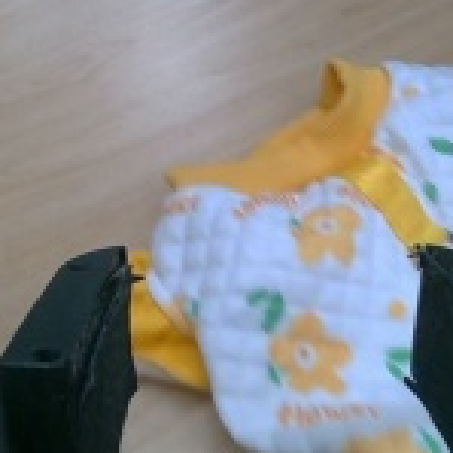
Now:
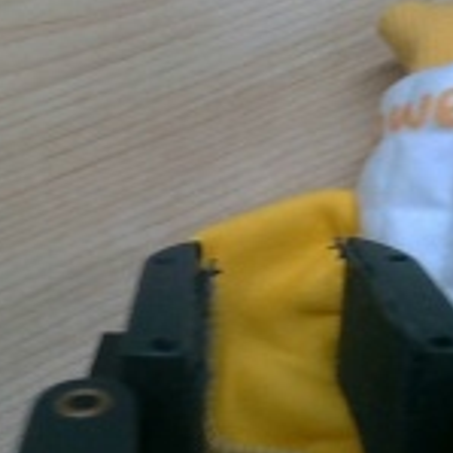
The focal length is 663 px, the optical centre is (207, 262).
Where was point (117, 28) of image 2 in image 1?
[40, 188]
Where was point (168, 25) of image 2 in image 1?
[66, 185]
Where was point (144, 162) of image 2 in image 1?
[55, 249]
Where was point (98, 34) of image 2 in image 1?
[30, 192]
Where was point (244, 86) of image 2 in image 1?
[104, 211]
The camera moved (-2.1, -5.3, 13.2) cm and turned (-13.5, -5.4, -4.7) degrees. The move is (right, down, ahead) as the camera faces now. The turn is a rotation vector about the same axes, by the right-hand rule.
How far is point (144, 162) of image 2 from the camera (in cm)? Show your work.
In image 1: (55, 249)
Lens distortion: small
Without the rotation = (55, 249) rotated by (13.5, 5.4, 4.7) degrees = (124, 80)
Disparity in y = 80 − 162 = -82 px
Pixels from centre = 80 − 262 = -182 px
Depth = (focal length × move down − pixels from centre × move ahead) ÷ disparity = (663 × (-5.3) − (-182) × 13.2) ÷ (-82) = (-3513.9 − (-2402.4)) ÷ (-82) = -1111.5 ÷ (-82) = 13.6 cm
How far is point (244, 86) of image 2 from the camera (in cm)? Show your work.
In image 1: (104, 211)
Lens distortion: small
Without the rotation = (104, 211) rotated by (13.5, 5.4, 4.7) degrees = (175, 43)
Disparity in x = 175 − 244 = -69 px
Pixels from centre = 175 − 207 = -32 px
Depth = (focal length × move right − pixels from centre × move ahead) ÷ disparity = (663 × (-2.1) − (-32) × 13.2) ÷ (-69) = (-1392.3 − (-422.4)) ÷ (-69) = -969.9 ÷ (-69) = 14.1 cm
